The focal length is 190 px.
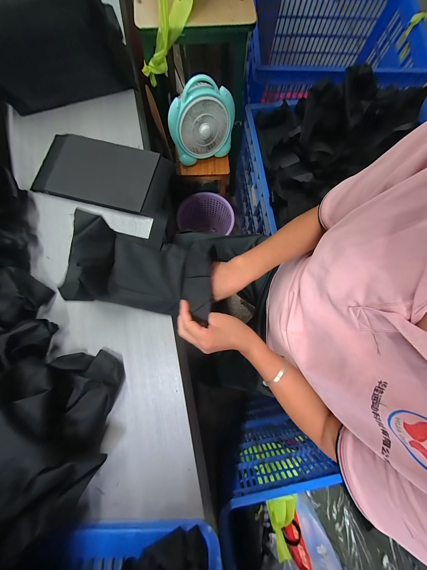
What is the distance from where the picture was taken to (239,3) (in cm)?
53.3

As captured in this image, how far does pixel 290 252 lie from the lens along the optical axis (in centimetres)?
35.7

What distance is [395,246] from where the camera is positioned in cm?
19.9

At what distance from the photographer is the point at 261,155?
28.36 inches

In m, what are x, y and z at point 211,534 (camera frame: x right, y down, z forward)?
(-0.003, 0.385, 0.294)

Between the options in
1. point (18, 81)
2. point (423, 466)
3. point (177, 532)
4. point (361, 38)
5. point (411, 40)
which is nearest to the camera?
point (423, 466)

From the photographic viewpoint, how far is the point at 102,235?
0.310 meters

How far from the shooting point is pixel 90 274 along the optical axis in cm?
28.8

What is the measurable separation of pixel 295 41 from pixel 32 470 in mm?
2058

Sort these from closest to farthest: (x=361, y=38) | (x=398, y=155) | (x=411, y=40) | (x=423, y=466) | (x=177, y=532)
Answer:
1. (x=423, y=466)
2. (x=398, y=155)
3. (x=177, y=532)
4. (x=411, y=40)
5. (x=361, y=38)

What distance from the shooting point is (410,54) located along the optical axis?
2.964ft

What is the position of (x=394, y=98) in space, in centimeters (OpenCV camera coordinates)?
(66.0, -67.8, 69.5)

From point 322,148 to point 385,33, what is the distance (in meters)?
1.133

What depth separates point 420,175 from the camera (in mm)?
172

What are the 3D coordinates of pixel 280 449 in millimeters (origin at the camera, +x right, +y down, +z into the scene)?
(208, 512, 593)

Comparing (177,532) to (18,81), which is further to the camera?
(18,81)

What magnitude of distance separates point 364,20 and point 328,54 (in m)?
0.188

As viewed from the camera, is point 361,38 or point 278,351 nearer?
point 278,351

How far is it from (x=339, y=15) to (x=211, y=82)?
1.207m

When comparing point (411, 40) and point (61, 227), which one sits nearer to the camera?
point (61, 227)

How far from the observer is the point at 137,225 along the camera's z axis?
0.425m

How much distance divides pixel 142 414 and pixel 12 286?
1.089 ft

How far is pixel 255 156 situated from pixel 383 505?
0.934 m
